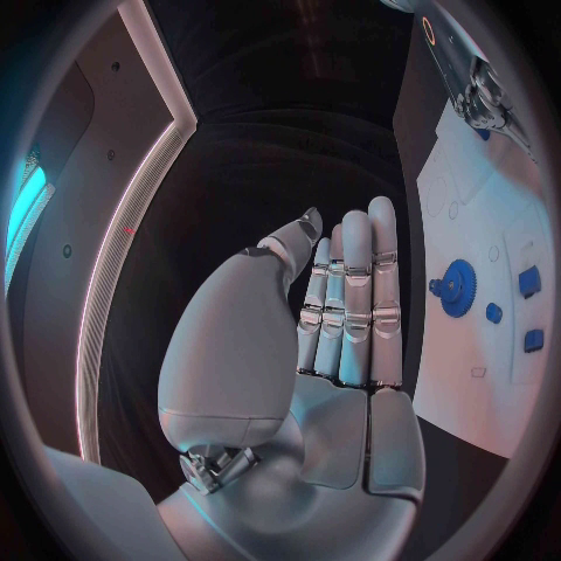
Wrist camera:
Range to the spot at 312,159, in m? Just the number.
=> 0.741
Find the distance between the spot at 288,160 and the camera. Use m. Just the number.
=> 0.774
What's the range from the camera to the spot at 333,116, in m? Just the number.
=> 0.823
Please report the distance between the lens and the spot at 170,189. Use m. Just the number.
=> 0.982
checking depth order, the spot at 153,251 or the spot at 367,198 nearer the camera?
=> spot at 367,198
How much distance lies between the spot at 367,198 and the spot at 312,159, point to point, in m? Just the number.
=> 0.336
